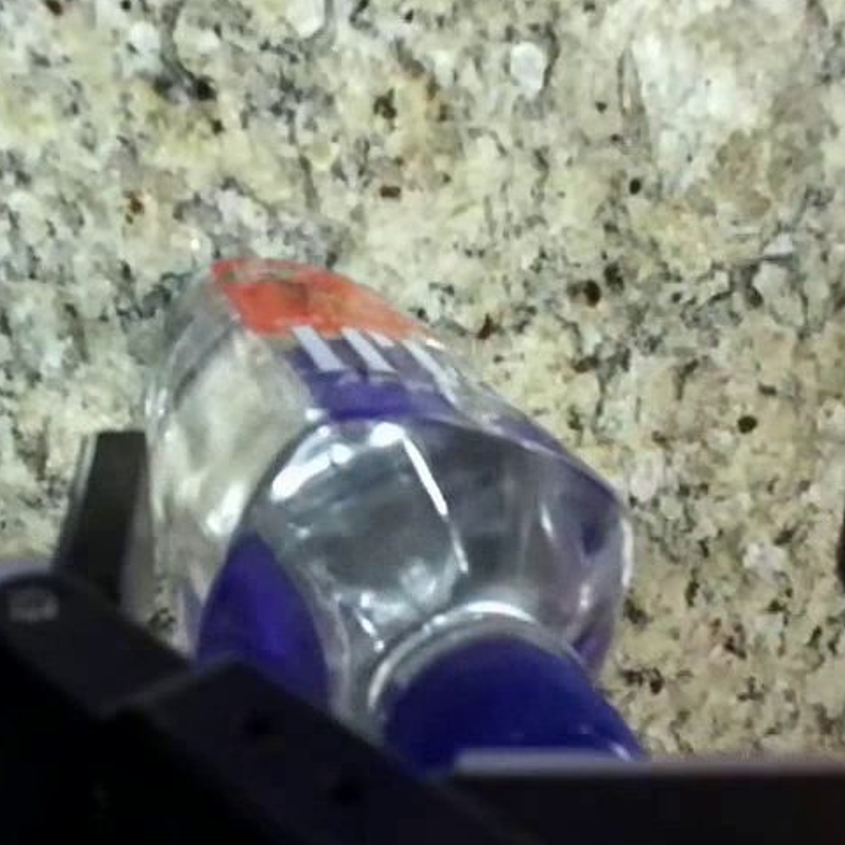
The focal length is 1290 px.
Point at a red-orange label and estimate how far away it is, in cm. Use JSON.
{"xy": [284, 294], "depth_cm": 25.9}
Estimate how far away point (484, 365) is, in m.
0.326
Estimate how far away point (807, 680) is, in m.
0.369
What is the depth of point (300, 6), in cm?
29.4
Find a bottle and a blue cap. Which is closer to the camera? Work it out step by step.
Bottle: pixel (393, 541), depth ≈ 17.7 cm
Blue cap: pixel (504, 694), depth ≈ 15.3 cm
Depths: 15.3 < 17.7
Closer: blue cap
